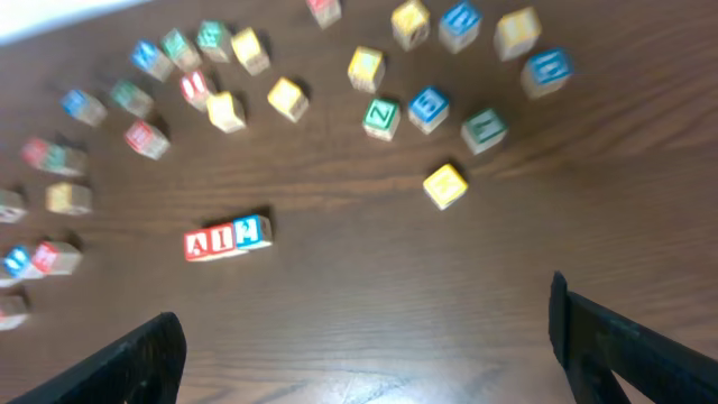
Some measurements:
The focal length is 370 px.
### Should the hand be moved left or right to match up with the yellow cube @ (252, 57)?
a) left
b) right
a)

### how much left or right till im lined up with the block @ (444, 184)
a) 8 centimeters to the left
b) 8 centimeters to the right
b)

### How much lateral travel brings the tool tip in line with the plain-faced cube @ (519, 26)?
a) 16 centimeters to the left
b) 16 centimeters to the right
b)

### how much further forward from the jaw tips to the yellow cube @ (252, 57)
a) 39 centimeters
b) 63 centimeters
c) 101 centimeters
d) 162 centimeters
a)

